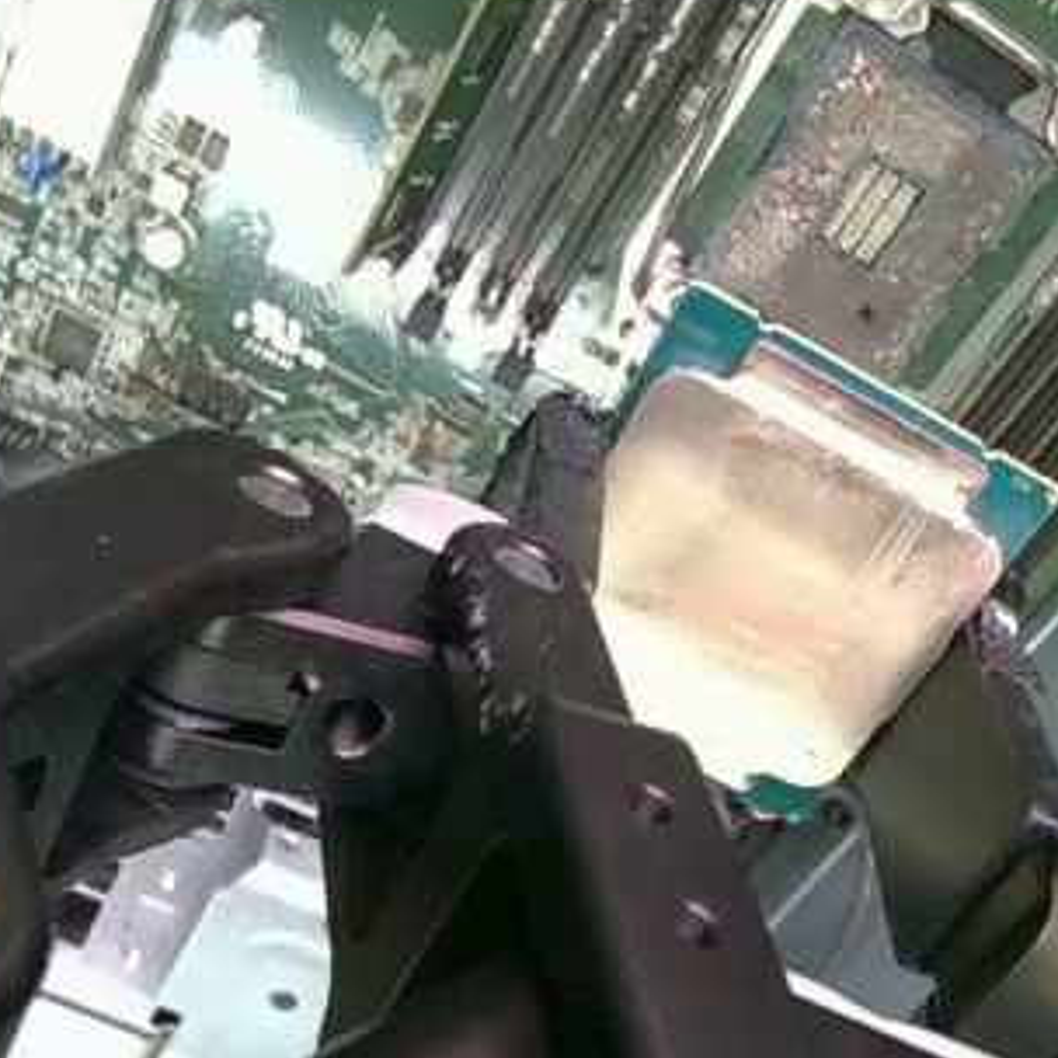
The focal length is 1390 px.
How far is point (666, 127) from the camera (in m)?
0.269
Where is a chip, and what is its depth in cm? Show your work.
Pixel: (896, 175)
Edge pixels: (772, 143), (972, 270)
Span in pixels = √((972 − 772)² + (270 − 143)²) = 237 px
True span ≈ 4.9 cm
Depth = focal length × true span ÷ span in pixels = 1390 × 4.9 ÷ 237 = 28.7 cm
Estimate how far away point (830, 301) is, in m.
0.286
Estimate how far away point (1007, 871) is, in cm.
12.5
